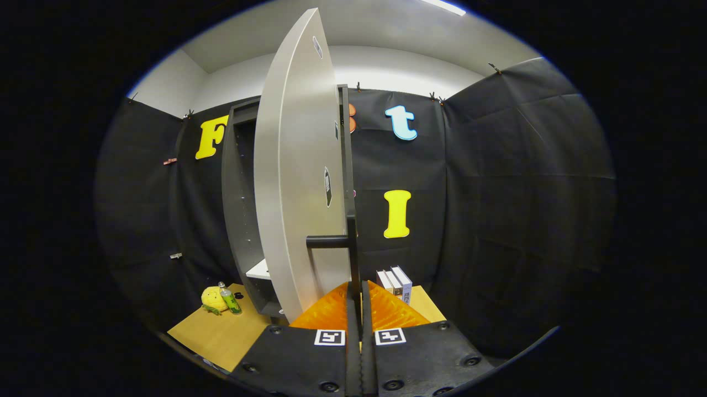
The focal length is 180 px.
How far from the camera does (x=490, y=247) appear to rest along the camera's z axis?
711 mm

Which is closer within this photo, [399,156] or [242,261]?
[242,261]

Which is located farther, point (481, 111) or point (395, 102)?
point (395, 102)

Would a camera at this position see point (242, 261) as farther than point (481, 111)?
No

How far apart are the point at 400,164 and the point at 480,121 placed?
0.563 m

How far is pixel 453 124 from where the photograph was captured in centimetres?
91.7

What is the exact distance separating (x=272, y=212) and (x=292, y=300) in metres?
0.068

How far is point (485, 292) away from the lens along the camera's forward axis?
674 millimetres

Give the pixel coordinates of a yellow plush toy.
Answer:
[211,299]

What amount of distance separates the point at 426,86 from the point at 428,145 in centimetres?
58.0

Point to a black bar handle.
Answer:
(352, 242)

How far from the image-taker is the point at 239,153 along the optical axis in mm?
486

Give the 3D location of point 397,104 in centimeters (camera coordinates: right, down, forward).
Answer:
(25.0, -72.2, 94.0)

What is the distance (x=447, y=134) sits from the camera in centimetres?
98.6

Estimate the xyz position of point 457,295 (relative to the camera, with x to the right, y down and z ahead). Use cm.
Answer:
(62.1, 64.0, 86.8)

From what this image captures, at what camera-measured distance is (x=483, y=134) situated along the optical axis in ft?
2.333

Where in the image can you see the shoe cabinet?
[238,209]

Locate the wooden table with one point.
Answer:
(221,333)

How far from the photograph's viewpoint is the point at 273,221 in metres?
0.094

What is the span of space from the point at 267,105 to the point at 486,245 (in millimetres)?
1017

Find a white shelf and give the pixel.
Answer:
[259, 270]

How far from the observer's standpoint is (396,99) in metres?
0.938
